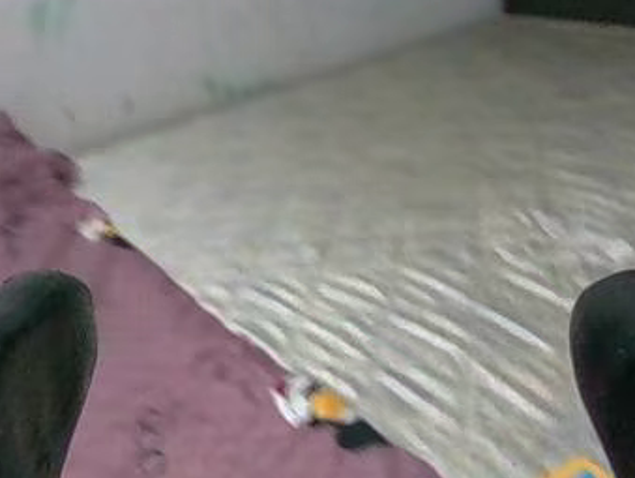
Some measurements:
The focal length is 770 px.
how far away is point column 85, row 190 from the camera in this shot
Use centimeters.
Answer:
124.4 centimeters.
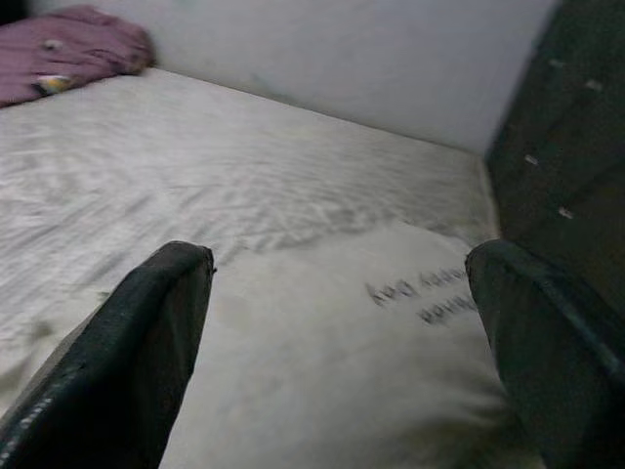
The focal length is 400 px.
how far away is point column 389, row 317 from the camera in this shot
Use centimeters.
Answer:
39.5 centimeters.
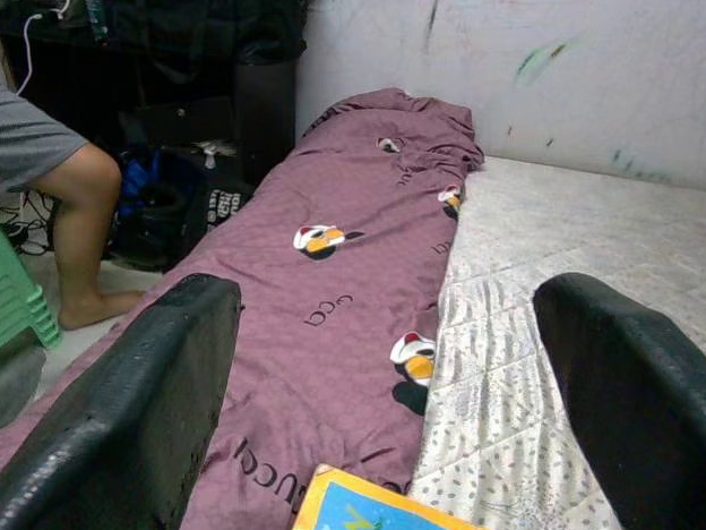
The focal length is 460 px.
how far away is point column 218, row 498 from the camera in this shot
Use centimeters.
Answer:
37.9 centimeters.
